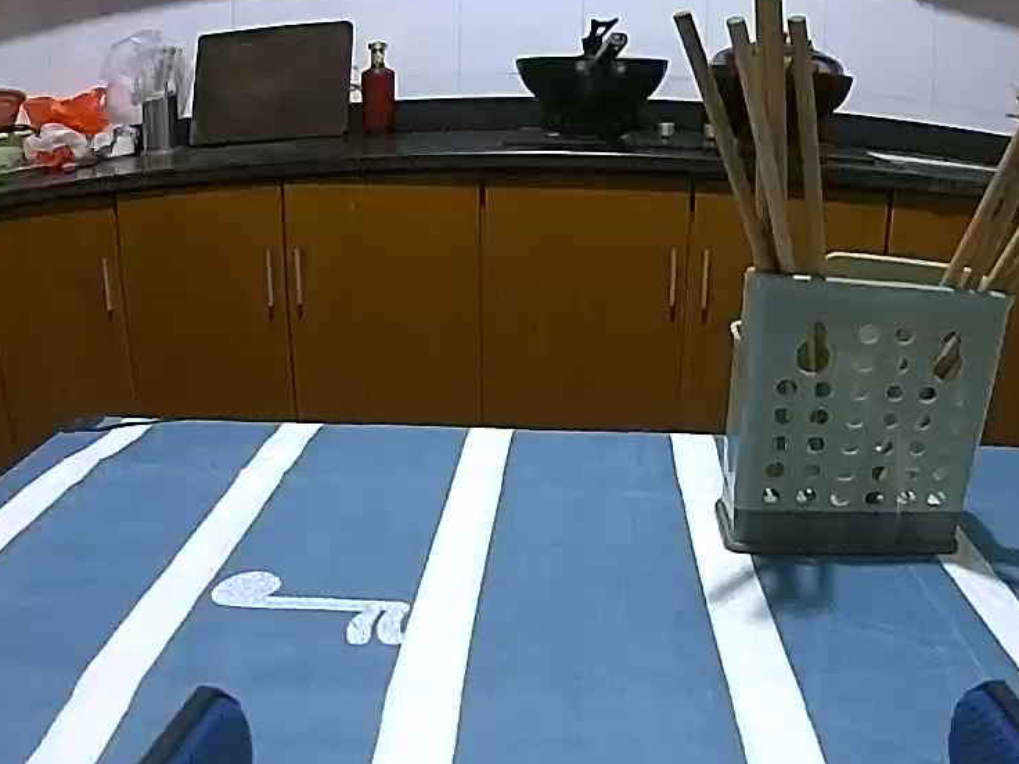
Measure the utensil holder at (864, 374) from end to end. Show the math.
Physical size ≈ 15.6 cm
Edge pixels: (851, 554), (876, 256)
Size in pixels = √((876 − 851)² + (554 − 256)²) = 299 px
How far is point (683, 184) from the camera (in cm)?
147.2
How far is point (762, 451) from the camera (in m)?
0.407
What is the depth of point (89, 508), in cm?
42.9
